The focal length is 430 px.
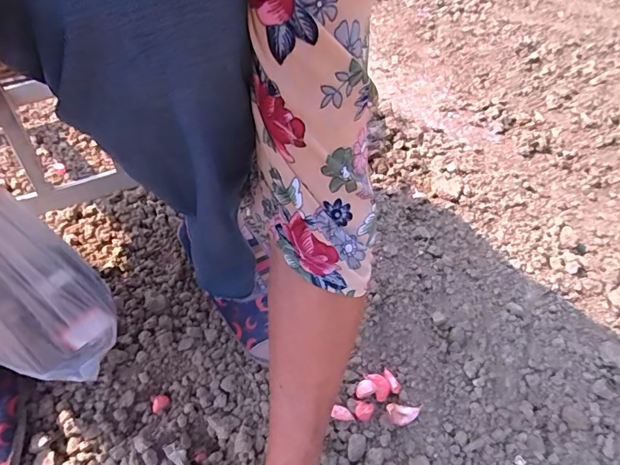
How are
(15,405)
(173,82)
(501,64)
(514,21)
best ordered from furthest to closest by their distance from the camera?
1. (514,21)
2. (501,64)
3. (15,405)
4. (173,82)

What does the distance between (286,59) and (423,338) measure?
0.385 m

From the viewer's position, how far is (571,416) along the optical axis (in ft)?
1.449

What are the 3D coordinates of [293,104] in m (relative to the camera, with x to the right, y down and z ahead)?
(-0.008, -0.059, 0.199)

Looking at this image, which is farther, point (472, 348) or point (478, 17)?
point (478, 17)

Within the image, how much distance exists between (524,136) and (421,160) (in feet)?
0.933

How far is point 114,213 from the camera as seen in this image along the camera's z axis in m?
0.588

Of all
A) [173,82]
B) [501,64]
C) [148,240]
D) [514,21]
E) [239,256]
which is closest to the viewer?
[173,82]

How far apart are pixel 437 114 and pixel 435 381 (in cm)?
62.9

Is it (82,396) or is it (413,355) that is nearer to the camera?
(82,396)

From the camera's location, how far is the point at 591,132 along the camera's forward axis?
809 mm

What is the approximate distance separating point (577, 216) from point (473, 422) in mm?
447

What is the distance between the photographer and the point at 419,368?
0.467 metres

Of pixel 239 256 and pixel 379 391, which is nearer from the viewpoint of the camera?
pixel 239 256

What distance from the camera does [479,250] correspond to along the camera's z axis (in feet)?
1.904

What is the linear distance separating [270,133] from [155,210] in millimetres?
424

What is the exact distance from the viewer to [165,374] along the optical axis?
0.453 m

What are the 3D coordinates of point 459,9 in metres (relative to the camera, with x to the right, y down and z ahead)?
(0.389, -0.579, 1.117)

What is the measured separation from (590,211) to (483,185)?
20.5cm

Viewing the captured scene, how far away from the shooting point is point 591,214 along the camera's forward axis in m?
0.718

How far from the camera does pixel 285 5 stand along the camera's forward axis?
167mm

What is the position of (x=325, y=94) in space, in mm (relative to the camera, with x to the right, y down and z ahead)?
(7, -64, 199)

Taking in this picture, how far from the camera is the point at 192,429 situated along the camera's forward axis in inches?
16.31
